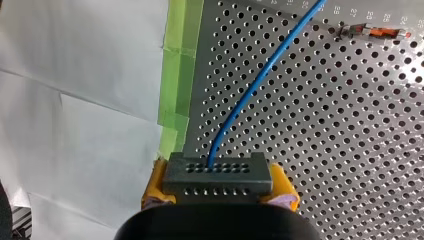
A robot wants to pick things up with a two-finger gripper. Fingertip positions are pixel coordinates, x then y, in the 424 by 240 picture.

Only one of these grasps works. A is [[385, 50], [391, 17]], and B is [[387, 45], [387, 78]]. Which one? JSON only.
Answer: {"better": "A", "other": "misses"}

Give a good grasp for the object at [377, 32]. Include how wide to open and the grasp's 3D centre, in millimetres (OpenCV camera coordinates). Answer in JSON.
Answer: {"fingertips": [[373, 50], [381, 15]], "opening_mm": 30, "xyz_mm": [146, -85, 269]}

